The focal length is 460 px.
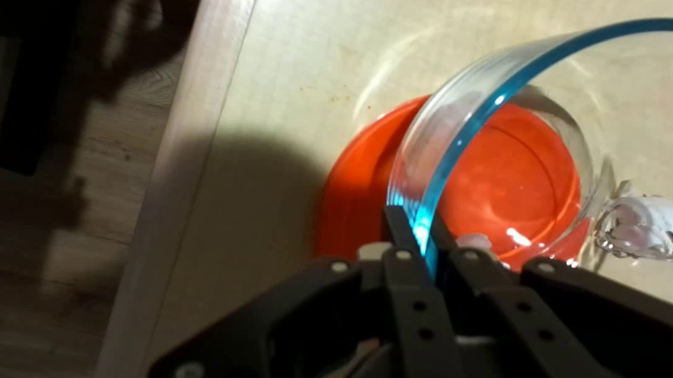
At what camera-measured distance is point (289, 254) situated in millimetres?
258

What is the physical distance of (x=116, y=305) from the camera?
253 mm

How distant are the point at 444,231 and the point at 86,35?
1.032m

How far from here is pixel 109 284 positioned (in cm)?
110.7

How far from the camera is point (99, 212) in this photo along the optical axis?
105.3 centimetres

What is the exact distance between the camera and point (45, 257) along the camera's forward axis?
1.060 metres

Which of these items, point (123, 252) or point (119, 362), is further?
point (123, 252)

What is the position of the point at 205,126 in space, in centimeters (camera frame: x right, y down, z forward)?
(-6.8, -3.2, 23.5)

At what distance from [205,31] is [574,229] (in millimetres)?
233

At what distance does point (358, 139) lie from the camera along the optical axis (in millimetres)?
242

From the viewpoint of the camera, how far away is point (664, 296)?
1.010 ft

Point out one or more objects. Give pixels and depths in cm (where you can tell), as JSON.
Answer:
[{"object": "clear glass bowl", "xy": [464, 138]}, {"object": "orange lid", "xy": [353, 203], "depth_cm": 24.8}]

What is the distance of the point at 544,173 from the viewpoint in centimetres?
25.7

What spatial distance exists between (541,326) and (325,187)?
165mm

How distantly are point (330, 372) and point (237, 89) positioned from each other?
0.518ft

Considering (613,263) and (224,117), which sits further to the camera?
(613,263)

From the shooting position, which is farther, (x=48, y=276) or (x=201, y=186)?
(x=48, y=276)

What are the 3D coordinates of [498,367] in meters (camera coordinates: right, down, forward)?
(0.031, 0.035, 0.089)
